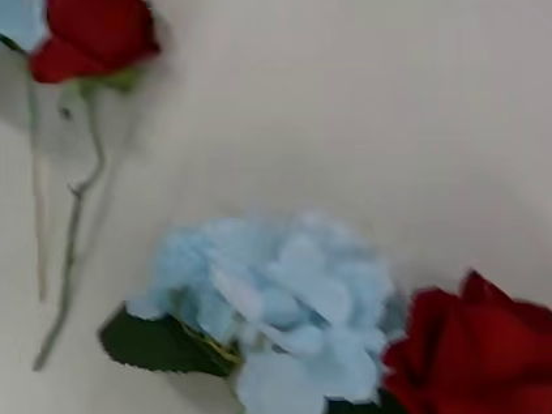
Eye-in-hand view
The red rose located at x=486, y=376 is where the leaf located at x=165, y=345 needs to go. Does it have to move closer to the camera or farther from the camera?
Closer.
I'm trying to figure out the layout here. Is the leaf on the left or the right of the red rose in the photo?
Left.
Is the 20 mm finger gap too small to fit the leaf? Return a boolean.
True
